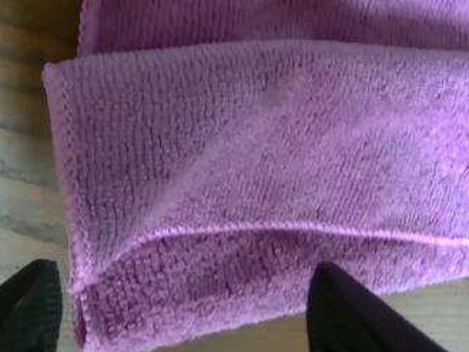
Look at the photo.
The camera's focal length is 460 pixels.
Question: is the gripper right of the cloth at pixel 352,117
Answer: No.

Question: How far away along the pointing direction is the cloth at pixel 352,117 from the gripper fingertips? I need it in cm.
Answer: 6.2 centimeters from the fingertips.

